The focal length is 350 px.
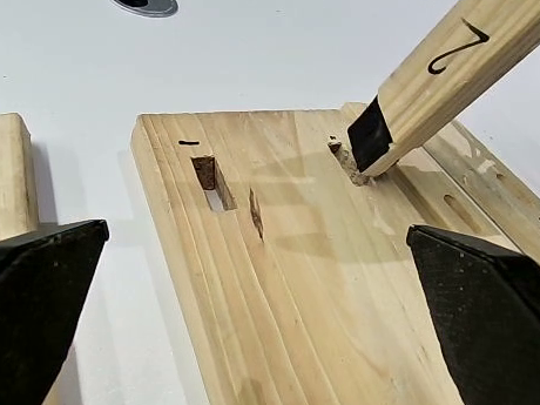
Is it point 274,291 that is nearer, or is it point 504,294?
point 504,294

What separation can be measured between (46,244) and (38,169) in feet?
0.432

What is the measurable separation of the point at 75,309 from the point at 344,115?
214mm

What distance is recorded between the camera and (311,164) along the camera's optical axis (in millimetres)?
206

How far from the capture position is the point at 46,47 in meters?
0.237

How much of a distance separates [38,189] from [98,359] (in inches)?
3.49

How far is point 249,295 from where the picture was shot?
14.4 cm

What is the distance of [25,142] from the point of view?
6.69 inches

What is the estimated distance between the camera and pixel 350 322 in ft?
0.492

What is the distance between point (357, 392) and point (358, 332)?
23mm

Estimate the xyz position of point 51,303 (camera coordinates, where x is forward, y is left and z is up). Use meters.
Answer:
(0.072, 0.044, -0.020)

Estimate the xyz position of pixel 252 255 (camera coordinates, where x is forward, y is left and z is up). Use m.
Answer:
(0.156, 0.008, -0.023)

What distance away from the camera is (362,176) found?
212 millimetres

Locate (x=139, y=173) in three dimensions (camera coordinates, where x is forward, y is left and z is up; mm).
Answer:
(191, 71, 16)

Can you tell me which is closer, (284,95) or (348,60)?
(284,95)

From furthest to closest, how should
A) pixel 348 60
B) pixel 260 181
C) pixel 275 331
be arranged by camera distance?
pixel 348 60 → pixel 260 181 → pixel 275 331

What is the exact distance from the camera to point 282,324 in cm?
14.0

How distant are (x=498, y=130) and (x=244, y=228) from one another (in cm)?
32.6

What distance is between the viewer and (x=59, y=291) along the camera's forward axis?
7.5cm

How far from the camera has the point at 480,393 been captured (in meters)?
0.067

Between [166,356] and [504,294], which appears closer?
[504,294]

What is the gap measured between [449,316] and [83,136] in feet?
0.651

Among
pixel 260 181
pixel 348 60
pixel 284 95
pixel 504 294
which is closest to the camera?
pixel 504 294
